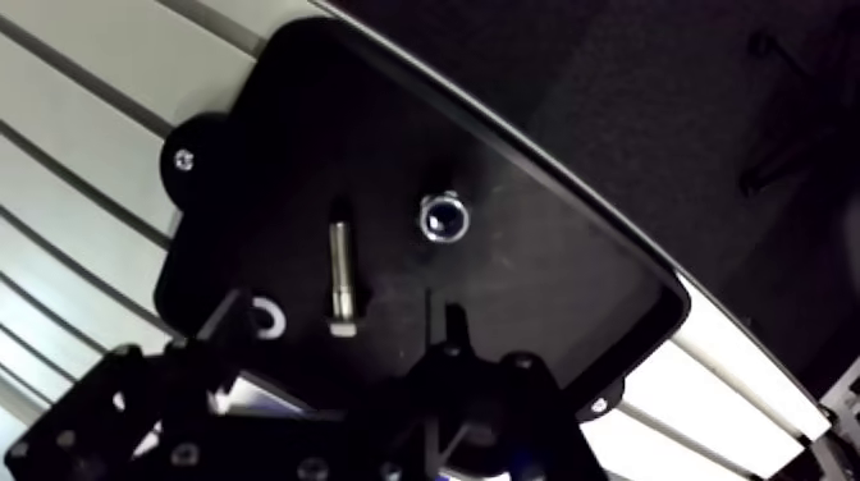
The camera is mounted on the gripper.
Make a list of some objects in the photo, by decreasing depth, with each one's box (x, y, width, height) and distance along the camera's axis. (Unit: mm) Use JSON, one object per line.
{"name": "metal bolt", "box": [329, 221, 28, 117], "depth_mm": 192}
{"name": "metal bolt", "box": [174, 148, 21, 23], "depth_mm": 172}
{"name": "black plastic tray", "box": [156, 19, 533, 389], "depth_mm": 170}
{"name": "metal bolt", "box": [56, 430, 21, 19], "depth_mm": 85}
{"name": "metal bolt", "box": [170, 443, 30, 24], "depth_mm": 80}

